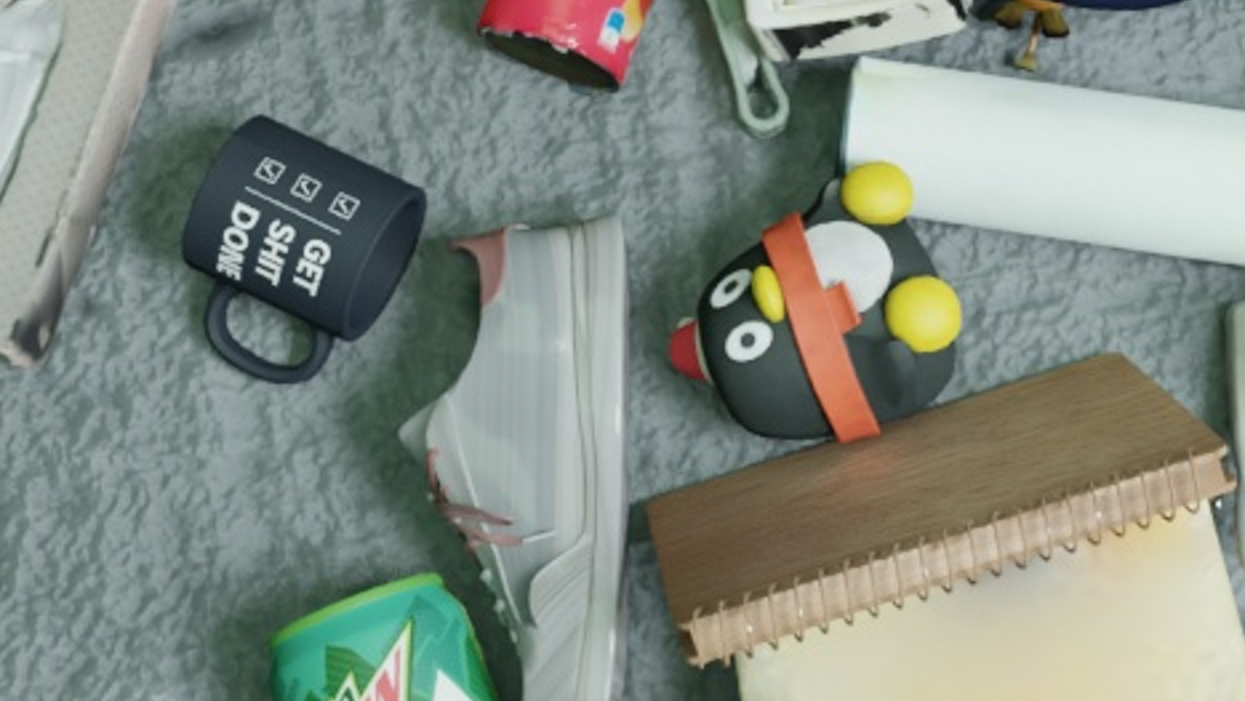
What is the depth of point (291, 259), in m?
0.997
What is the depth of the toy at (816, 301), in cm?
100.2
